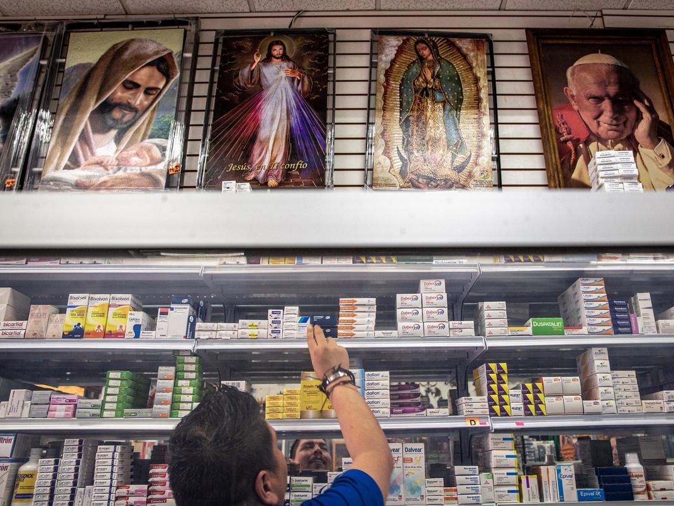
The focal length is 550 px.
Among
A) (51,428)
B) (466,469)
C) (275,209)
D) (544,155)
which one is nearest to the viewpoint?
(275,209)

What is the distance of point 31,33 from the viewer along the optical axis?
4.24 metres

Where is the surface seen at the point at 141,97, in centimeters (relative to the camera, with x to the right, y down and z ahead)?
(-142, -113, 401)

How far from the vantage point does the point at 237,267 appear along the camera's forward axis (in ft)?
2.43

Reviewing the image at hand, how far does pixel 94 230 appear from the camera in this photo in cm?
69

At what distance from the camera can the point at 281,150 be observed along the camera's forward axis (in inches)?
152

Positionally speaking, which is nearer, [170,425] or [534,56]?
[170,425]

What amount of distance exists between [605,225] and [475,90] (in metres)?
3.61

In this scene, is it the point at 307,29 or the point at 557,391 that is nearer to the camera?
the point at 557,391

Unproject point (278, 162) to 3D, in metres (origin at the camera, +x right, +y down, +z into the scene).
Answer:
(-0.40, -0.63, 3.83)

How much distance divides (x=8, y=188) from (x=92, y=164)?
57cm

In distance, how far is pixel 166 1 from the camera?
429 centimetres

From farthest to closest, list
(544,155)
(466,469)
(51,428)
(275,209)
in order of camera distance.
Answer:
(544,155) > (466,469) > (51,428) > (275,209)

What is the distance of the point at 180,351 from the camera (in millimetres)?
904

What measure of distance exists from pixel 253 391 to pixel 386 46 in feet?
12.6

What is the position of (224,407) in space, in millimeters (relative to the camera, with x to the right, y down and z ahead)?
(-161, 222, 792)

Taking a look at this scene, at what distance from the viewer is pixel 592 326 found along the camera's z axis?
125cm

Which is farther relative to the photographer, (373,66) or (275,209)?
(373,66)

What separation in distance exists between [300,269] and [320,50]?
147 inches

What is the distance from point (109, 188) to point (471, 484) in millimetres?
3290

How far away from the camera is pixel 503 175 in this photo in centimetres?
397

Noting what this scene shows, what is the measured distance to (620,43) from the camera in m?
4.20

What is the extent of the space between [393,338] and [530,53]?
383 centimetres
